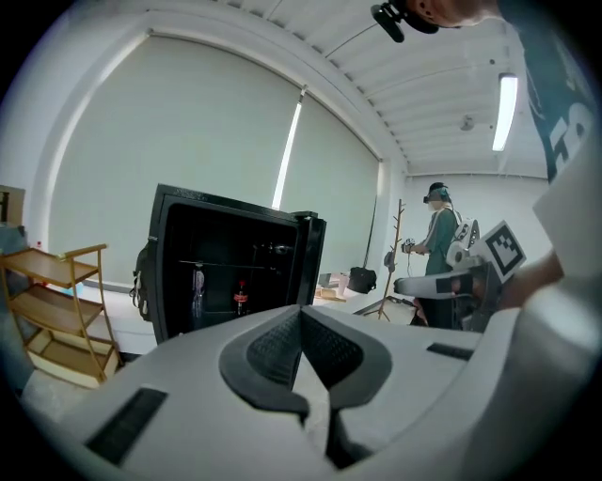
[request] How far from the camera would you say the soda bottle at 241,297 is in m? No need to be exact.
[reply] 0.6
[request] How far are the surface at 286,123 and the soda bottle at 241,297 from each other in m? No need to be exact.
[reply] 1.4
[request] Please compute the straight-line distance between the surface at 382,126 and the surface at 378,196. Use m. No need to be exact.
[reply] 1.2
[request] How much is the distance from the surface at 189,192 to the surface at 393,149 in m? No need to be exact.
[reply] 3.0
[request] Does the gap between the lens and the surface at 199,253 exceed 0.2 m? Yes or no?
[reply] Yes
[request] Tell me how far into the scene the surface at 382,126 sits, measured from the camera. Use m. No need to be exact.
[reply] 1.7
